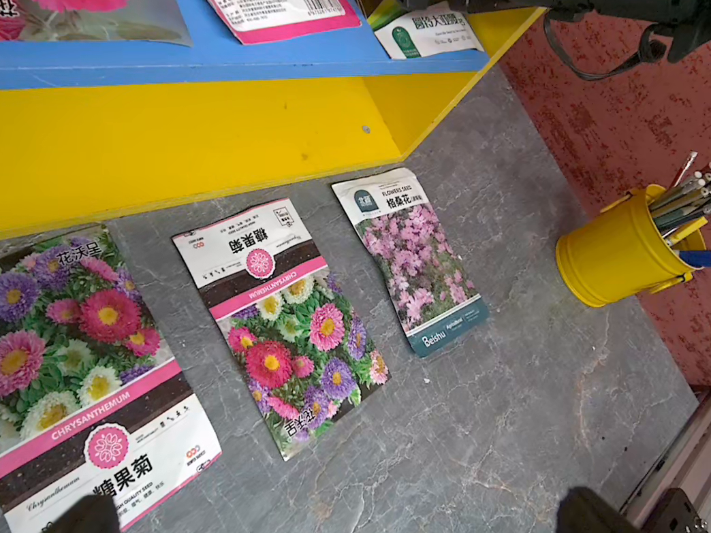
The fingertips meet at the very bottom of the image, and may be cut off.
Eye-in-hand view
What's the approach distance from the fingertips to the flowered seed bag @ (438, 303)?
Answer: 304mm
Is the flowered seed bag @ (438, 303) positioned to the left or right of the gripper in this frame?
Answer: Right
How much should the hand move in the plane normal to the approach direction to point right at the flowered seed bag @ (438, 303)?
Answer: Right: 97mm; down: 146mm
